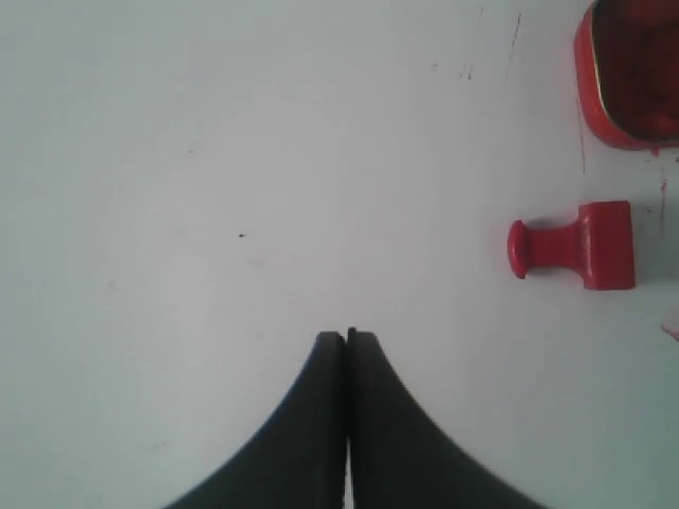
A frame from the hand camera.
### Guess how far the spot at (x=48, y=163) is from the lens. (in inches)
10.7

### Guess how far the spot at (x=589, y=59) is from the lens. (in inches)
9.9

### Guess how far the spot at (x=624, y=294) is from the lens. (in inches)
10.2

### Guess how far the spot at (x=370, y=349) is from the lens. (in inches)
4.1

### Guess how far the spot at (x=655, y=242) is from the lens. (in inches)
10.3

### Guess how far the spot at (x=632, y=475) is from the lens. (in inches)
9.8

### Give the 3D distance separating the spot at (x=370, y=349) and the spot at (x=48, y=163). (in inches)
9.3

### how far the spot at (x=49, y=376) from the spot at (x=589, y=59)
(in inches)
12.0

